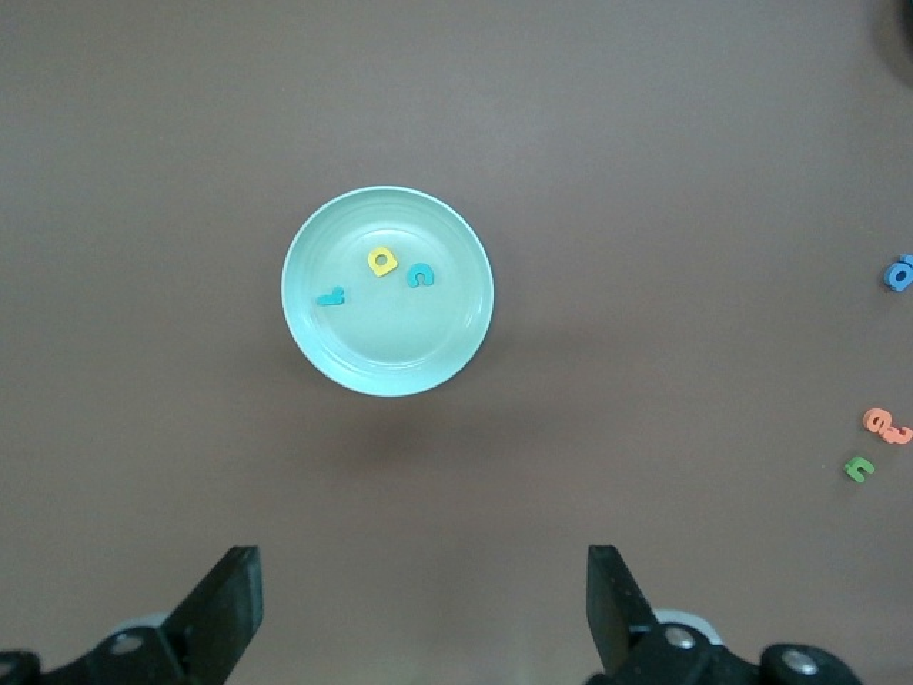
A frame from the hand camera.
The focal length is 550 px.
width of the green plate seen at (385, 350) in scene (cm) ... 19.9
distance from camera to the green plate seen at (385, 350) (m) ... 0.550
